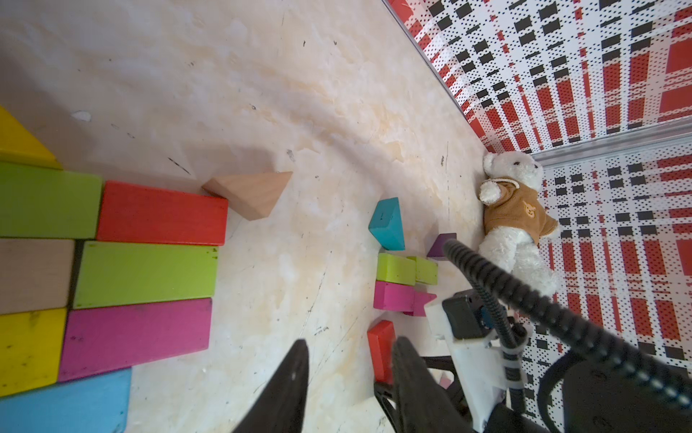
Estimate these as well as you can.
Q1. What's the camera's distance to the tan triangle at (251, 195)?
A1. Around 16.1 cm

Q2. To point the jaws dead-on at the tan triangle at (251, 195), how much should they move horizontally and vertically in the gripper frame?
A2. 6.5 cm left / 2.6 cm up

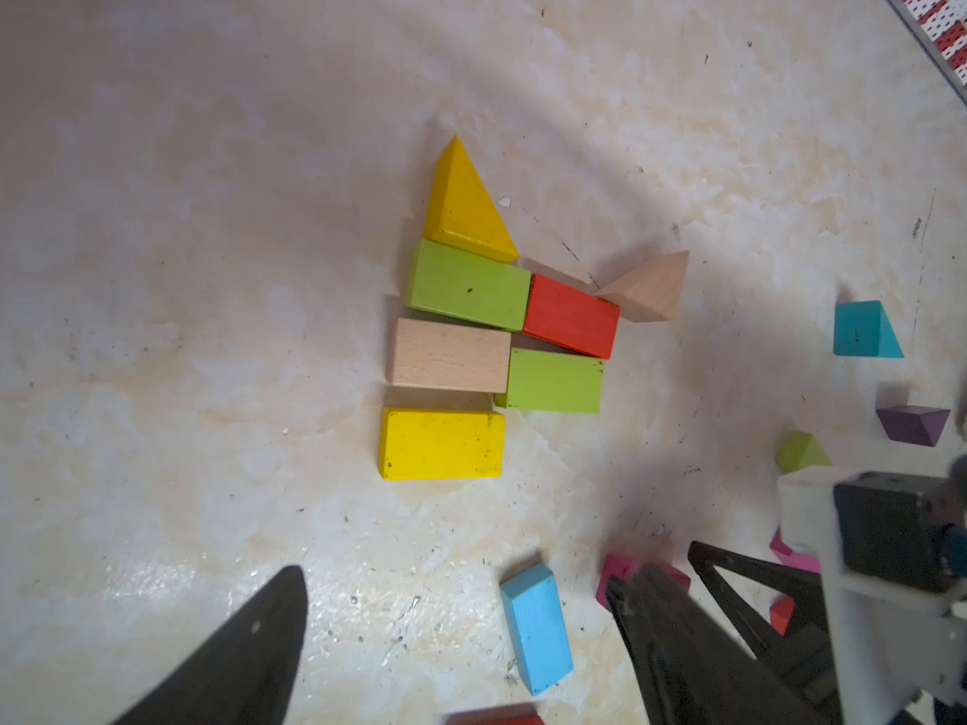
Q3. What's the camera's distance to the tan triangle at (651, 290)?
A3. Around 22.3 cm

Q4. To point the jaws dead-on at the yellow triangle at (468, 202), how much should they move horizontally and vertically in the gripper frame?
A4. 0.1 cm right / 6.4 cm up

